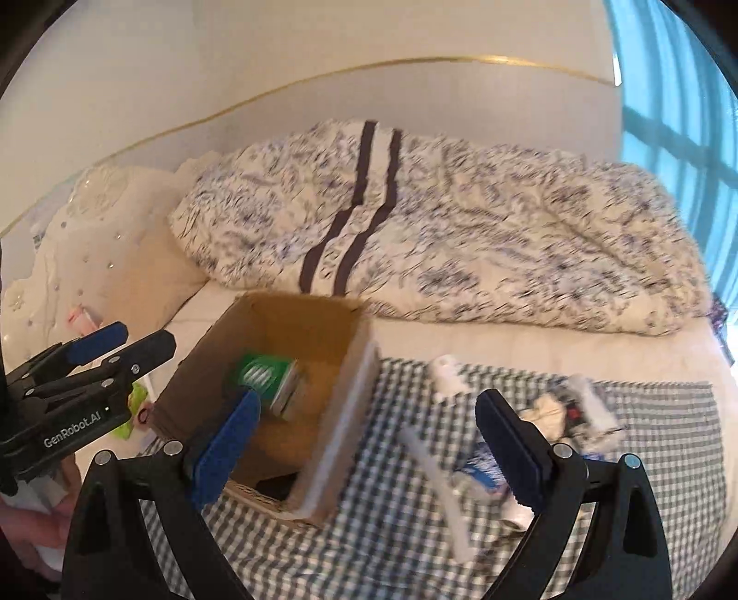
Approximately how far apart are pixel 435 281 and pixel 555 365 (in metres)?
0.274

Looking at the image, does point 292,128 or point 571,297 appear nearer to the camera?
point 571,297

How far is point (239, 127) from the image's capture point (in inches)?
47.26

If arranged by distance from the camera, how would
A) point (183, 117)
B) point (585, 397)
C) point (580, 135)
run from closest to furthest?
point (585, 397) < point (580, 135) < point (183, 117)

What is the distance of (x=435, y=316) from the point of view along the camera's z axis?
0.526 m

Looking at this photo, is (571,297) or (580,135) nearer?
(571,297)

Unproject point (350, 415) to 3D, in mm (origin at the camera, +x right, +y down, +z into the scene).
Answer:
(-21, 121, 311)

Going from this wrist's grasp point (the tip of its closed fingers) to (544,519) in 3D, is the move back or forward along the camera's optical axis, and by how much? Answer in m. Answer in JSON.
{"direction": "back", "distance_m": 0.087}

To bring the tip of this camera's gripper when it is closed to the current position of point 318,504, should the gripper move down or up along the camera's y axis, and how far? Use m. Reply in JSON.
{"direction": "down", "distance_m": 0.157}

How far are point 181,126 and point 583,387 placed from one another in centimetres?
185.9

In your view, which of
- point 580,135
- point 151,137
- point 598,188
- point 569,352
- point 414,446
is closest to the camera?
point 414,446

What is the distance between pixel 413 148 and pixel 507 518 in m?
0.935

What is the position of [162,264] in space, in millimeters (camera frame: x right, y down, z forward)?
(-676, -150, 745)

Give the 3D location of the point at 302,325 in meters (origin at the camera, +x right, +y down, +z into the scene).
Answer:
(-0.104, 0.024, 0.439)

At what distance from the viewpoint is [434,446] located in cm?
35.1

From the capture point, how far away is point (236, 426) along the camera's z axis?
0.282 feet

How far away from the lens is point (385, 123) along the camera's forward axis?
3.342 ft

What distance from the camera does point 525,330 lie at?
0.477 m

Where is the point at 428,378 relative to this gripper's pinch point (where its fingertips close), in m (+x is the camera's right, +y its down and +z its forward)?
(0.094, 0.072, 0.308)

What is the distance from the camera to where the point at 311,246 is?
659 mm

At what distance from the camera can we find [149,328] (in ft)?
2.054

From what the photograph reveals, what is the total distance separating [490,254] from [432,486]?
442mm

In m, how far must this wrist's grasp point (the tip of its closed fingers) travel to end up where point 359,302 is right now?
0.256

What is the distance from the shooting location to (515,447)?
7.5cm

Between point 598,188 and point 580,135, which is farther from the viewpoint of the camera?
point 580,135

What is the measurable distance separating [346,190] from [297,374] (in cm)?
55.0

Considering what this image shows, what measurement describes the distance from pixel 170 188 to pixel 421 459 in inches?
57.05
